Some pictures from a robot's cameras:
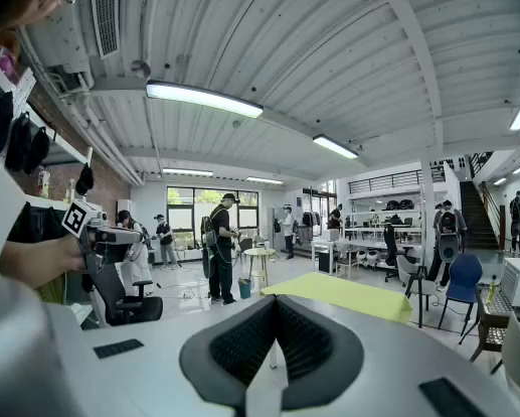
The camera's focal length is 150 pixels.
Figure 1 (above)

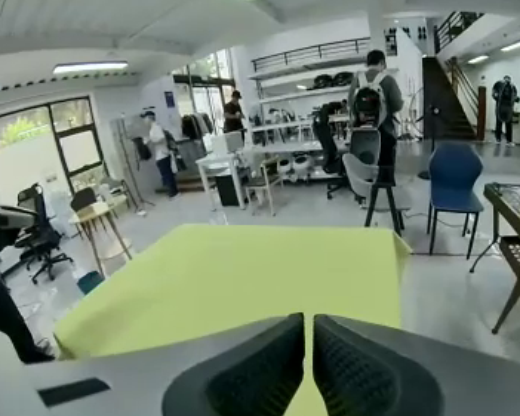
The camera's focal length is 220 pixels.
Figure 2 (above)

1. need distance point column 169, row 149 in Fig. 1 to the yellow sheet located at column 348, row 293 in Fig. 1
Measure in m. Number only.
4.29
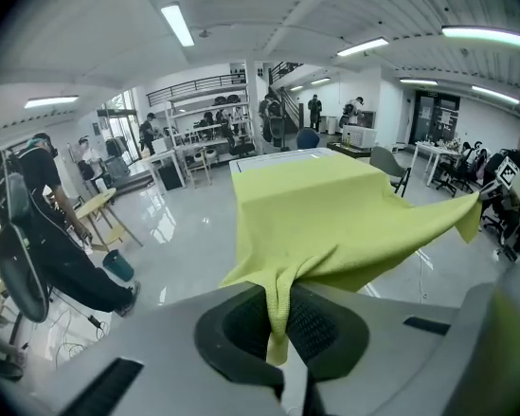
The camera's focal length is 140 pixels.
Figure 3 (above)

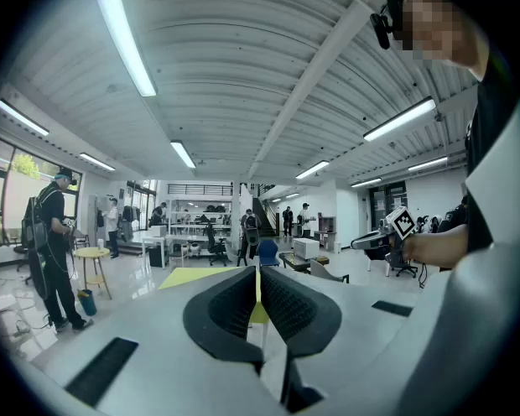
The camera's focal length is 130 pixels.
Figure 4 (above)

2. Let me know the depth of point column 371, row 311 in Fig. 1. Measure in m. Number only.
0.62
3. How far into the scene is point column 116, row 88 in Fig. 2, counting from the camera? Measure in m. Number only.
4.80
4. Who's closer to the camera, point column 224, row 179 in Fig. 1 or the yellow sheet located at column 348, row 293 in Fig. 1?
yellow sheet located at column 348, row 293 in Fig. 1
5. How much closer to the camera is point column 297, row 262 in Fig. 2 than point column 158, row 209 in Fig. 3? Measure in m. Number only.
1.92
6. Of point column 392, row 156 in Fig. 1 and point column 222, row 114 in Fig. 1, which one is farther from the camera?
point column 392, row 156 in Fig. 1
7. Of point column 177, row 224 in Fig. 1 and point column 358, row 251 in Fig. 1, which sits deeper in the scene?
point column 177, row 224 in Fig. 1
